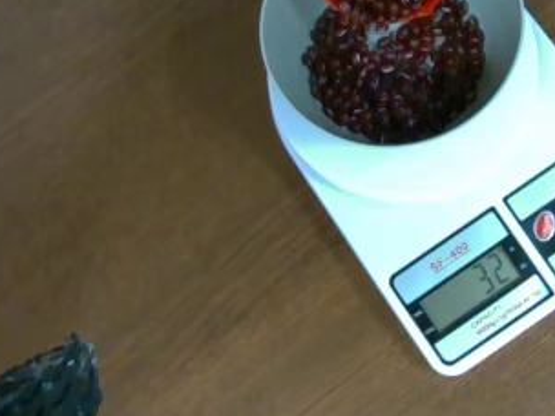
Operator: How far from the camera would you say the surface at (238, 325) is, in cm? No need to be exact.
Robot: 35 cm.
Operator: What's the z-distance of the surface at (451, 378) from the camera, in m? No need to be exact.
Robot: It's about 0.31 m away.
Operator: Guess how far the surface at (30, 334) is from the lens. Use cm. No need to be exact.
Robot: The camera is 38 cm from the surface at (30, 334).
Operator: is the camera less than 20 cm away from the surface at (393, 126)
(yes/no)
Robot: No
